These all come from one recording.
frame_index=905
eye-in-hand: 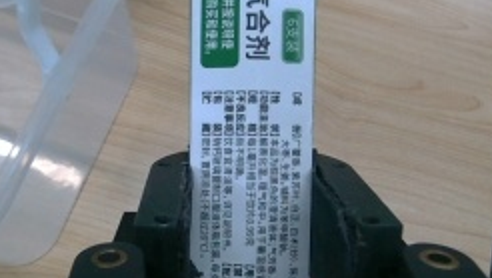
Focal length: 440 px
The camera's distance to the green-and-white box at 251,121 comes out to 95 mm.
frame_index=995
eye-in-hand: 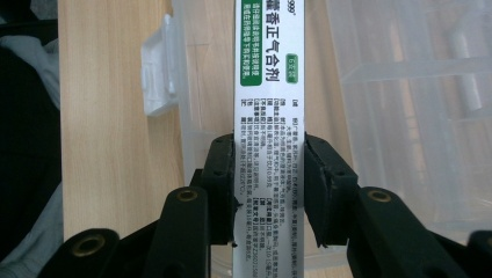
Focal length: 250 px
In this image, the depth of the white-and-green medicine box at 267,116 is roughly 97 mm.
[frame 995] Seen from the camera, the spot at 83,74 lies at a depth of 271 mm.
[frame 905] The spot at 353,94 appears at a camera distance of 320 mm.
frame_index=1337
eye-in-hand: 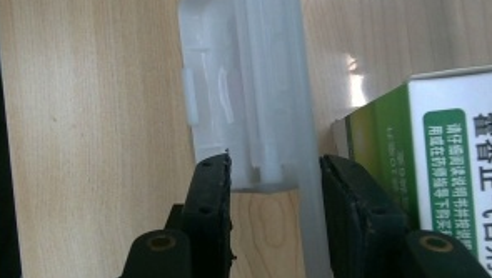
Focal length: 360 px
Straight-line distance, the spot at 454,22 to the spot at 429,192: 127 mm.
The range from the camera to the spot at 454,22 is 170 mm.
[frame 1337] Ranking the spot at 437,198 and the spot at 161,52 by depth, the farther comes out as the spot at 161,52.
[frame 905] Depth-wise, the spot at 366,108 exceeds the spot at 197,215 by 224 mm.
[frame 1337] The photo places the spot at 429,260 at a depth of 59 mm.
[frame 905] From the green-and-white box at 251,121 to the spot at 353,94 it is 238 mm.
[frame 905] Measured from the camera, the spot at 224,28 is 96 mm away.
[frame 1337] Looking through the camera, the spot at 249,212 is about 173 mm away.
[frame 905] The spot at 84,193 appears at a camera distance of 275 mm.
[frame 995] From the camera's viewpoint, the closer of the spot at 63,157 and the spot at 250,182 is the spot at 250,182.
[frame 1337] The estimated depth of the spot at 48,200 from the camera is 181 mm.
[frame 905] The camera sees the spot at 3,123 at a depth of 286 mm.
